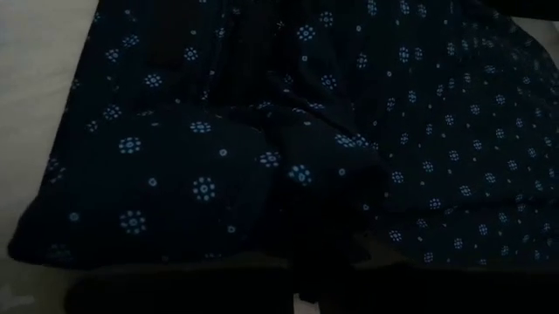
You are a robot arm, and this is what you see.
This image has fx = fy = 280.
Operator: Tell me the distance from the viewpoint to pixel (250,76). (Unit: cm) No need to be exact. Leave out the unit.
Robot: 13
Operator: Estimate the real-world distance between pixel (252,187) and pixel (250,76). (Unit: cm) No need to be exact. Leave out the unit.
Robot: 6
Operator: Would you say pixel (368,105) is behind pixel (252,187), depth-wise, from the camera's view? Answer yes or no.
Robot: yes
